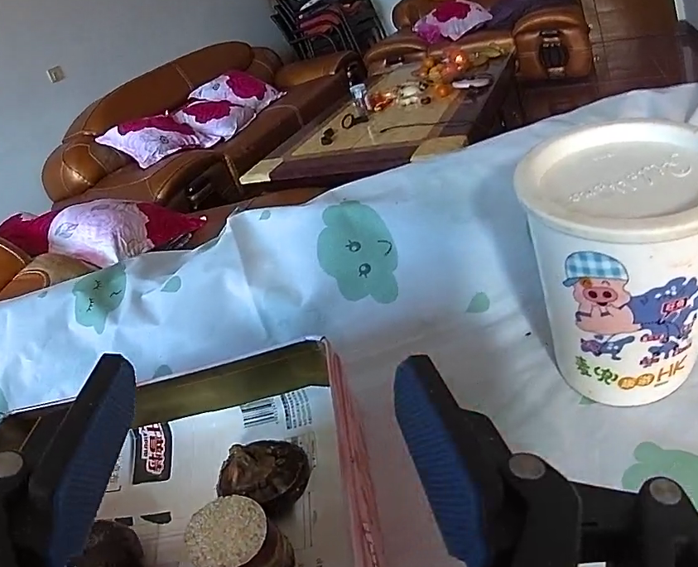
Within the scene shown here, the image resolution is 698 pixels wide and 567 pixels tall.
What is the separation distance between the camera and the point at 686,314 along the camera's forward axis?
161mm

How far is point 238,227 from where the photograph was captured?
0.319 meters

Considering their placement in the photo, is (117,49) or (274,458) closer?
(274,458)

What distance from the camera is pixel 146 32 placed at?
295.2 cm

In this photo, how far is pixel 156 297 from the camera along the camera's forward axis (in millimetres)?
299

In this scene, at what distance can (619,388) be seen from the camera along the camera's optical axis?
0.192m

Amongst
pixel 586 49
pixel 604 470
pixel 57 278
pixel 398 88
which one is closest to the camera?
pixel 604 470

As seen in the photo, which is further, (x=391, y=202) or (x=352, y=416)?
(x=391, y=202)

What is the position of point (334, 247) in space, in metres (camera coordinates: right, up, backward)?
(-0.009, 0.021, -0.297)

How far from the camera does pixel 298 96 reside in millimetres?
3006

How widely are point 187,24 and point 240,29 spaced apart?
595 millimetres

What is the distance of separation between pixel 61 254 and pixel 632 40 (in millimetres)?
4245

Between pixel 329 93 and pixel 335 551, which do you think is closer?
pixel 335 551

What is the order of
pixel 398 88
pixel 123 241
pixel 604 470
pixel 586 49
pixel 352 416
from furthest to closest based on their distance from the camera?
pixel 586 49
pixel 398 88
pixel 123 241
pixel 352 416
pixel 604 470

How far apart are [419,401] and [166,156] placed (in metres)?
2.393

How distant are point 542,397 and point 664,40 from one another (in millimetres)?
4314

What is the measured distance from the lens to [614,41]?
341.2 centimetres

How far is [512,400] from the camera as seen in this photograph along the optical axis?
8.89 inches

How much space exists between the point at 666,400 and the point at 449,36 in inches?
132.40

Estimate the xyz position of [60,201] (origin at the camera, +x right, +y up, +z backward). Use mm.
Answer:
(-1512, 414, -2343)

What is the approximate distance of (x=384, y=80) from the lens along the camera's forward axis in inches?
86.28

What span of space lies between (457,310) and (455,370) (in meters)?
0.041

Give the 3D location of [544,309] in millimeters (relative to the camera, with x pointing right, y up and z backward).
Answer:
(107, -16, -264)
